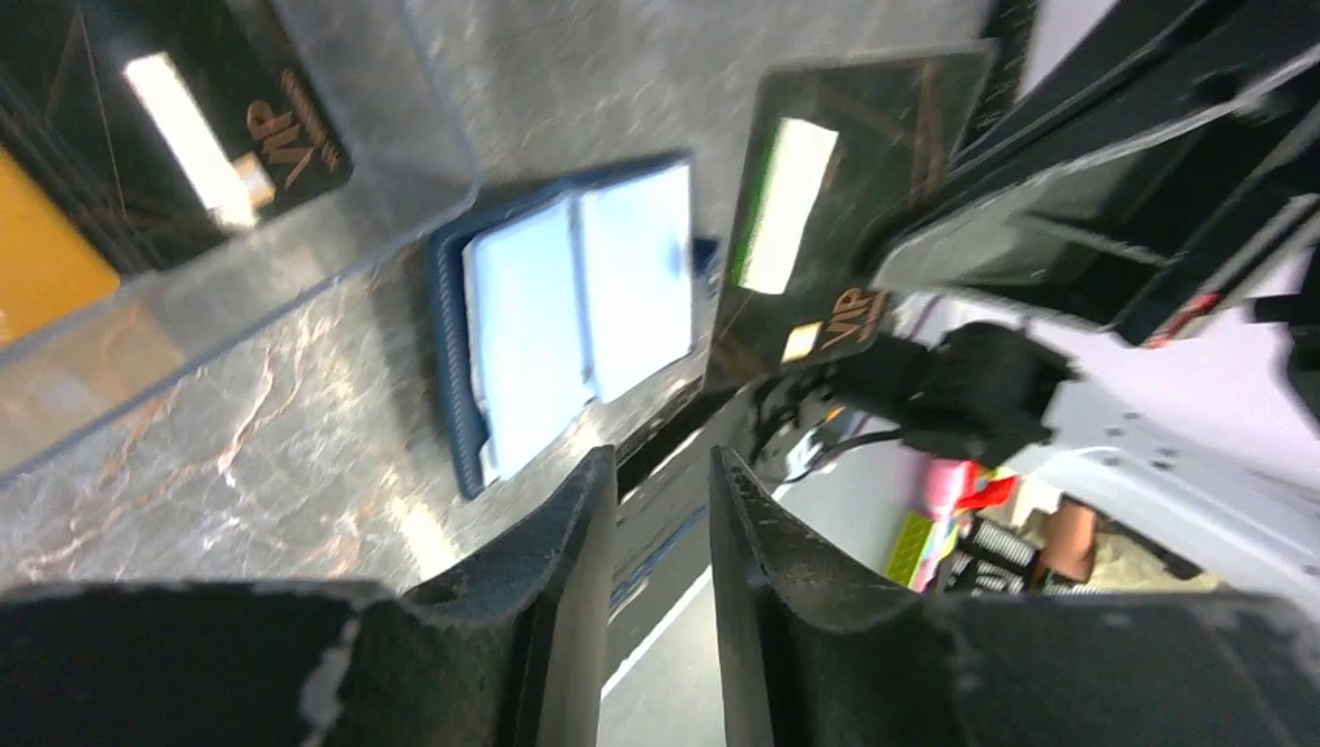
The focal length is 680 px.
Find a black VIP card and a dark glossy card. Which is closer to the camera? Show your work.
Black VIP card: at (167, 131), depth ≈ 15.5 cm
Dark glossy card: at (860, 123), depth ≈ 13.3 cm
Compare the depths: 13.3 < 15.5
Closer to the camera: dark glossy card
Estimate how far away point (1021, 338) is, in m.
0.423
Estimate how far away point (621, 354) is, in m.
0.309
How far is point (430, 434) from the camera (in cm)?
25.8
